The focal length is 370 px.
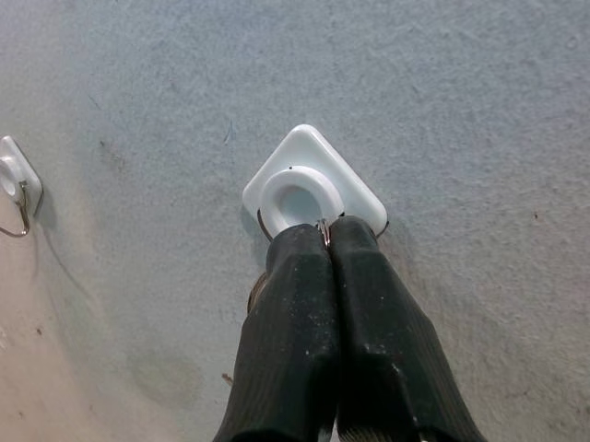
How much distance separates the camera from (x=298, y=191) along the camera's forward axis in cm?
11.7

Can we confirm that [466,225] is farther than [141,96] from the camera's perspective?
No

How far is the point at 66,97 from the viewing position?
0.603ft

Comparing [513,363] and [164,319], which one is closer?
[513,363]

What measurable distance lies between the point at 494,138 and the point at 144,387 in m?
0.254

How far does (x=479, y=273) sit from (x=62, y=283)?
27.3 cm

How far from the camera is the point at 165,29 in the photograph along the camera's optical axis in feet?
0.438

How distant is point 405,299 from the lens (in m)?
0.070

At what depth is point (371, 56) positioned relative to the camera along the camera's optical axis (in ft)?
0.320

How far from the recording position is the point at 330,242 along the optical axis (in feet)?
0.339

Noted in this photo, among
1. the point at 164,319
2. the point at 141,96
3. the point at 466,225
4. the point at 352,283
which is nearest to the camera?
the point at 352,283

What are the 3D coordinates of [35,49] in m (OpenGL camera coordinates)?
(-0.128, 0.081, -0.185)

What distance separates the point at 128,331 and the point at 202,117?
160mm

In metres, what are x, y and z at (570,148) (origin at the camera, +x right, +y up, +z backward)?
(0.060, 0.014, -0.081)

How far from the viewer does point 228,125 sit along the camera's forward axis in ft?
0.434

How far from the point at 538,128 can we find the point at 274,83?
7.2 cm

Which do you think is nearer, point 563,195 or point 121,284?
point 563,195

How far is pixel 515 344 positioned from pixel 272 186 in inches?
3.27

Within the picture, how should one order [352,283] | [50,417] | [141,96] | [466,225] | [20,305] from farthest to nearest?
[50,417] → [20,305] → [141,96] → [466,225] → [352,283]

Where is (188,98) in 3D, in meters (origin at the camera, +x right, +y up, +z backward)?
(-0.039, 0.042, -0.138)

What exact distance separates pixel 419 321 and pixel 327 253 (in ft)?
0.112

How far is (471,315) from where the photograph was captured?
106 mm

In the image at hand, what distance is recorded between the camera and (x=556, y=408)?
0.336 ft
